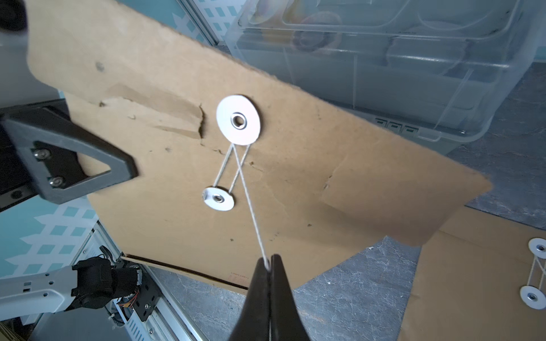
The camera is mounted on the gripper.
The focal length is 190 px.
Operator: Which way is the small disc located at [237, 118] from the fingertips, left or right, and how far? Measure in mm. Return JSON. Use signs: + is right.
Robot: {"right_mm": -17}
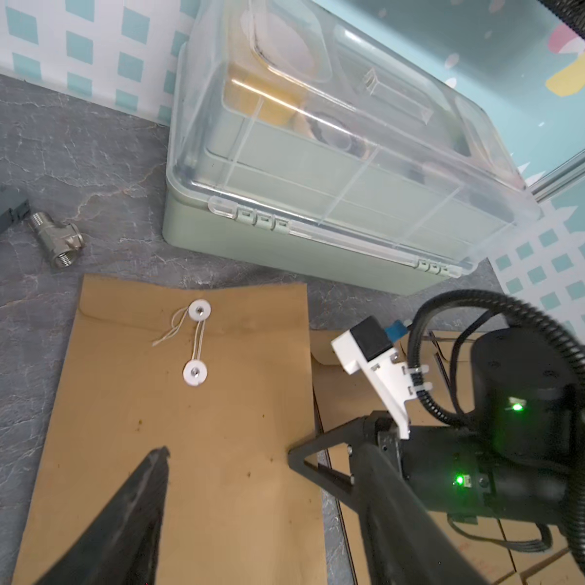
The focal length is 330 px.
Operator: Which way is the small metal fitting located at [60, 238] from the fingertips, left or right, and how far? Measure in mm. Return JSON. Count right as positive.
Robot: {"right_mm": -194}
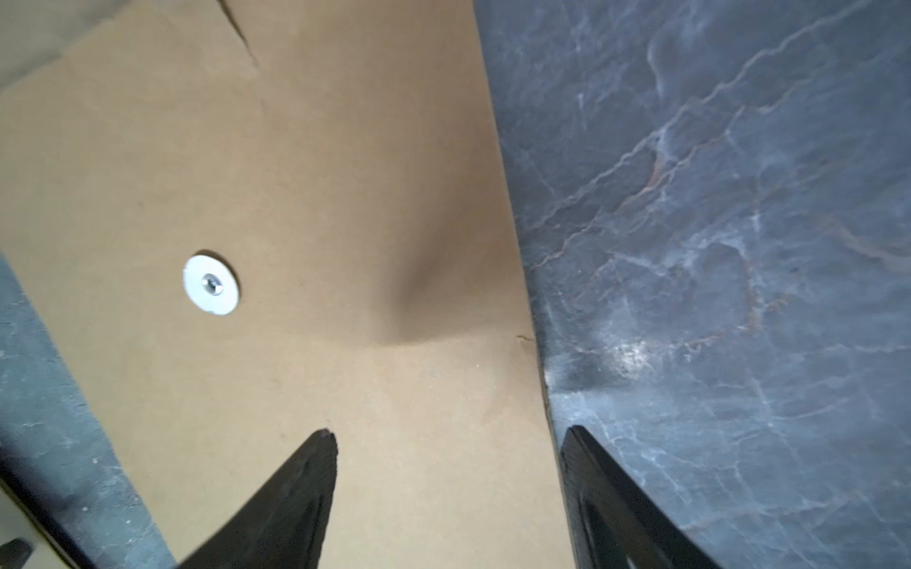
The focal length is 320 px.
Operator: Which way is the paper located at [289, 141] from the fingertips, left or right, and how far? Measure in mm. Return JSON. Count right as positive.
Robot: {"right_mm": -55}
